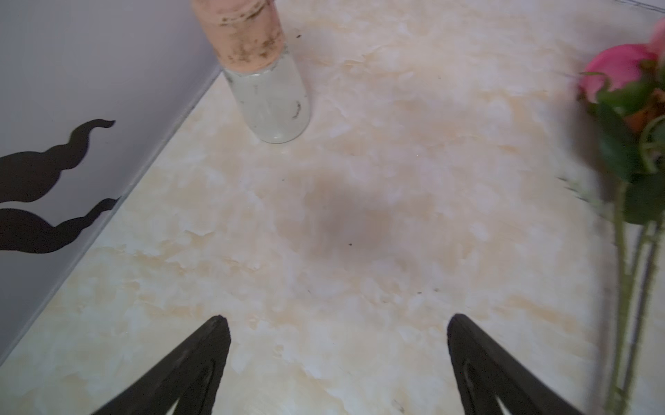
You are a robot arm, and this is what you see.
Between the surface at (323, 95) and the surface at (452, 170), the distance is 14.7 cm.
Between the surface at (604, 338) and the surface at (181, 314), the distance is 31.9 cm.
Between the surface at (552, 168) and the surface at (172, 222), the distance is 34.6 cm.
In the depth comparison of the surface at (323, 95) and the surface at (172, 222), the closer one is the surface at (172, 222).
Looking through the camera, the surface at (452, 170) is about 21.2 cm away.
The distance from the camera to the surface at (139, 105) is 24.9 cm.
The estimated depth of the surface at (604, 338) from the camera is 16.7 cm.
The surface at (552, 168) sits 20.8 cm from the camera.
